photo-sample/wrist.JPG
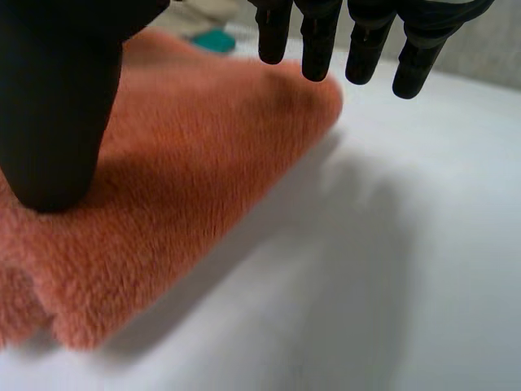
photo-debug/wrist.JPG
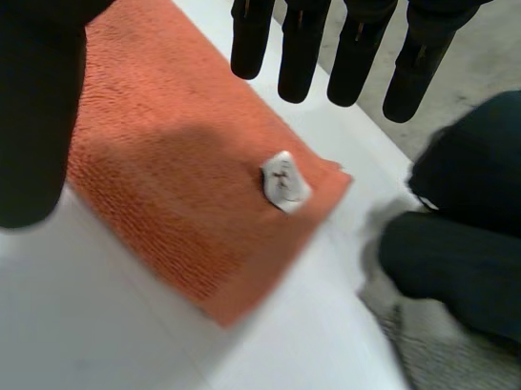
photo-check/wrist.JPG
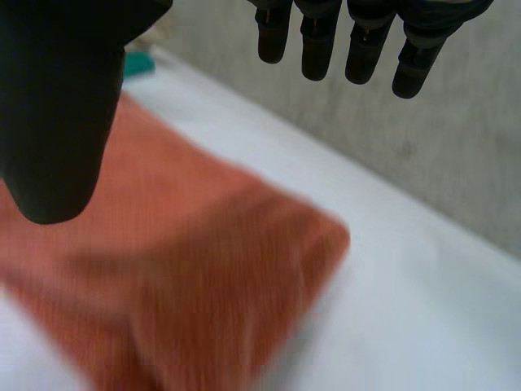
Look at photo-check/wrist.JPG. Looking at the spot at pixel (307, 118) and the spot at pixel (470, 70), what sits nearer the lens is the spot at pixel (470, 70).
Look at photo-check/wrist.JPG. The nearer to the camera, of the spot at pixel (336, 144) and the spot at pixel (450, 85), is the spot at pixel (450, 85).
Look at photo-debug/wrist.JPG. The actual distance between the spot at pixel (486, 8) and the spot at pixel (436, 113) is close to 13.9 cm.
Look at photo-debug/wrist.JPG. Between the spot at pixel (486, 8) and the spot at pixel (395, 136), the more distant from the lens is the spot at pixel (395, 136).
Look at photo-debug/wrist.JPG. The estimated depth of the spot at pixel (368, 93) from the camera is 59.4 cm.
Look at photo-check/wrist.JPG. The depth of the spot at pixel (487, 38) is 49.9 cm.
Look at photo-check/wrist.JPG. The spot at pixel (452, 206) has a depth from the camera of 57.2 cm.
